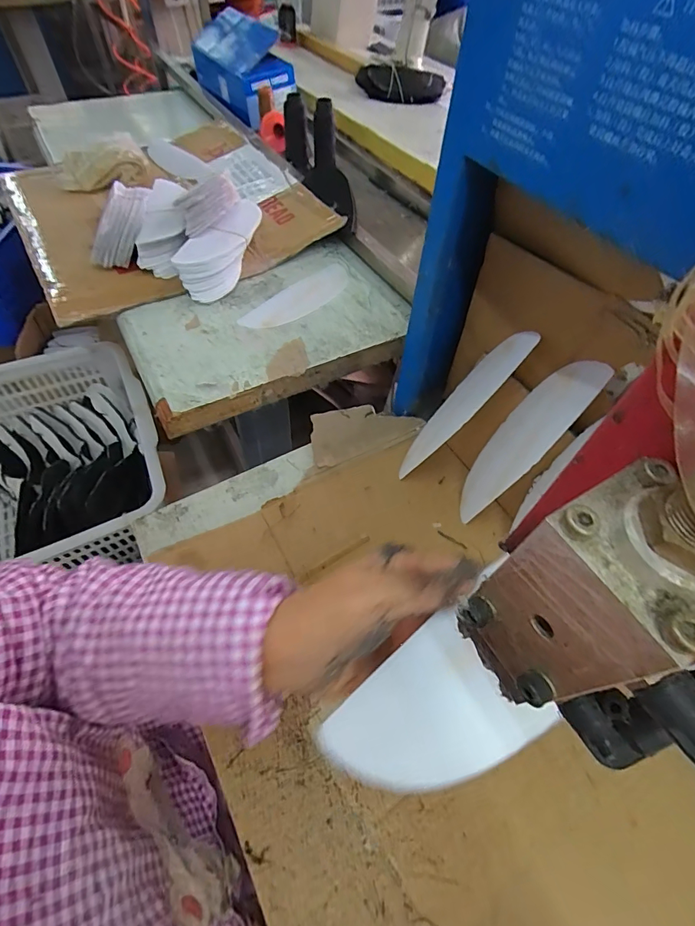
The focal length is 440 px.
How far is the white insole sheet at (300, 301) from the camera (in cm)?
68.3
